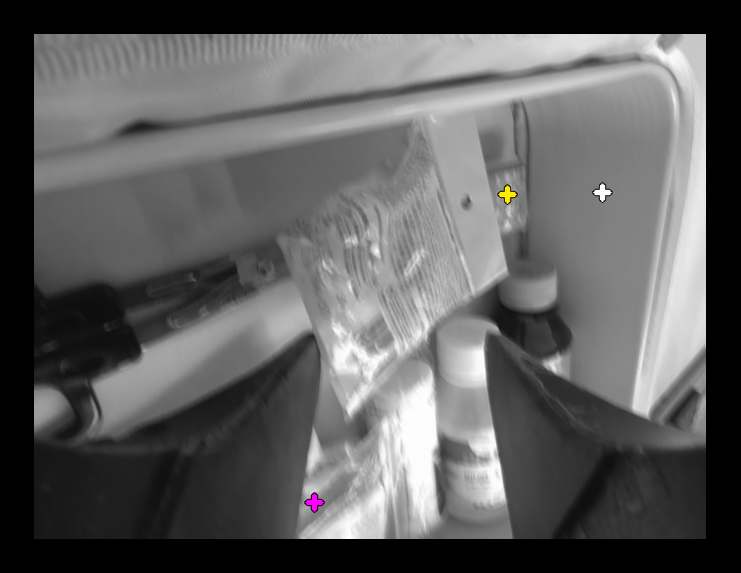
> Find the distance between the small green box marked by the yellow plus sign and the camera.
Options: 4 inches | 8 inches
8 inches
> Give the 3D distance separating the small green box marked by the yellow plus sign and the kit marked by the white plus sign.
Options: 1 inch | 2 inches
2 inches
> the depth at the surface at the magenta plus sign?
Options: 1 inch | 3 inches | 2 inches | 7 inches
7 inches
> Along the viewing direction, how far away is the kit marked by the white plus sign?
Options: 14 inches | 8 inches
8 inches
